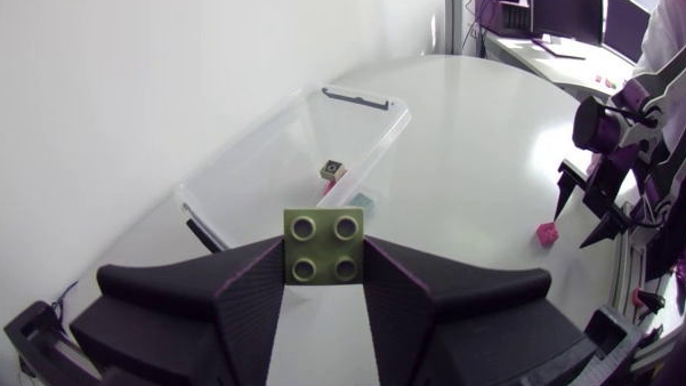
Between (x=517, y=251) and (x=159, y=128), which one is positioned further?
(x=159, y=128)

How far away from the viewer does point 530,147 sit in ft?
1.555

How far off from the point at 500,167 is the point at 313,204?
1.242ft

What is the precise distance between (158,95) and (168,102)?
30 millimetres

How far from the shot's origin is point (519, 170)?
1.443 ft

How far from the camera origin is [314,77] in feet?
2.346

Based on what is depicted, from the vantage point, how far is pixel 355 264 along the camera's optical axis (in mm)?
100

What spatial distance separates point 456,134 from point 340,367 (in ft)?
1.645

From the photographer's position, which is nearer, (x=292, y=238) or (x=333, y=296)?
(x=292, y=238)

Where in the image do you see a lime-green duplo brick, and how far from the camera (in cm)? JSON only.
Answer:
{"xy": [324, 246], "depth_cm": 10.1}

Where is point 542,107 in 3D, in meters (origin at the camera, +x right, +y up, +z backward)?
(0.595, 0.231, -0.563)

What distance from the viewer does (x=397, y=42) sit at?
0.933 metres

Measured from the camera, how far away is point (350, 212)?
10.2 centimetres

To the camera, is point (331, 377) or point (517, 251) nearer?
point (331, 377)

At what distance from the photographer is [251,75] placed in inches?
22.15

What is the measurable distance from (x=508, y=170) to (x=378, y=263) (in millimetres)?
490

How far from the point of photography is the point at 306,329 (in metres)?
0.320

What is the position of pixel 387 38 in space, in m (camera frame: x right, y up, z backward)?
(0.185, 0.598, -0.871)
